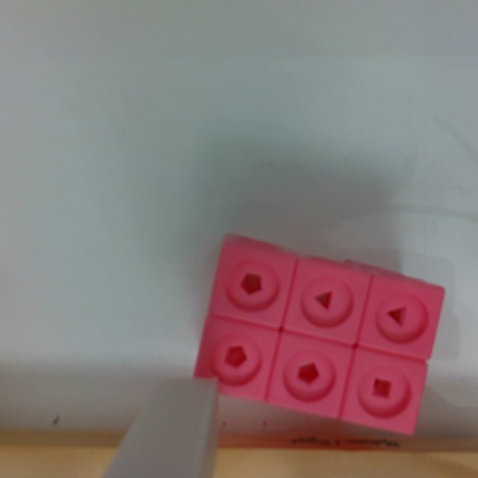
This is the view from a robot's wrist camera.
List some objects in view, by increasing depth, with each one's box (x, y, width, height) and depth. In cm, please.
- pink plastic cube: [283, 259, 87, 86], 16.0 cm
- pink plastic cube: [358, 275, 86, 85], 16.1 cm
- pink plastic cube: [267, 331, 86, 87], 16.2 cm
- pink plastic cube: [209, 237, 88, 92], 16.2 cm
- pink plastic cube: [195, 317, 84, 83], 16.2 cm
- pink plastic cube: [341, 349, 87, 85], 16.3 cm

